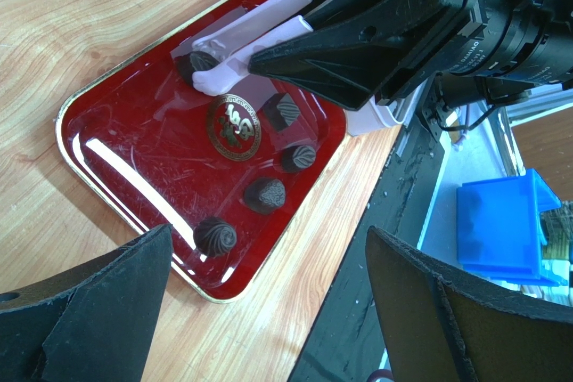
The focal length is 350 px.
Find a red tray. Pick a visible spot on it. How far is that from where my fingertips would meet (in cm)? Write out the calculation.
Where the fingertips would meet: at (268, 237), depth ≈ 14.9 cm
Red tray: at (146, 149), depth ≈ 23.0 cm
Forward = object depth − fingertip depth = 23.0 − 14.9 = 8.1 cm
Right of the fingertips ≈ -8.2 cm
Down from the fingertips ≈ -4.8 cm
Distance = √(forward² + right² + down²) = √(8.1² + (-8.2)² + (-4.8)²) = 12.5 cm
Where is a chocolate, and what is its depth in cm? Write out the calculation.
Location: (214, 234)
Edge pixels: (198, 225), (230, 249)
Size in the image = √((230 − 198)² + (249 − 225)²) = 40 px
Actual size ≈ 2.9 cm
Distance from the camera = focal length × actual size / size in the image = 350 × 2.9 / 40 = 25.4 cm
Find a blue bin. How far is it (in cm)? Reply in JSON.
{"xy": [503, 204], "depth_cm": 52.5}
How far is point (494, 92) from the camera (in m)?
0.501
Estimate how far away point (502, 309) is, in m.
0.065
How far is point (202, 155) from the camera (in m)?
0.259
